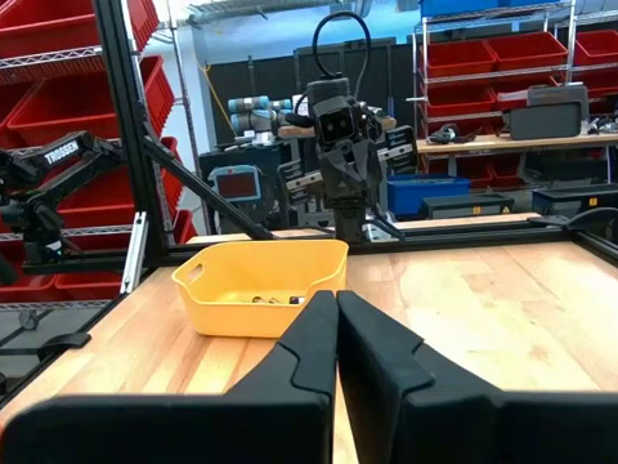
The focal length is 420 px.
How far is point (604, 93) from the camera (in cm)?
328.9
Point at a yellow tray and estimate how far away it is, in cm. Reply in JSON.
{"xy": [281, 270], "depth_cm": 56.9}
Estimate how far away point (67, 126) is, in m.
1.176
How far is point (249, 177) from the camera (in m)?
2.666
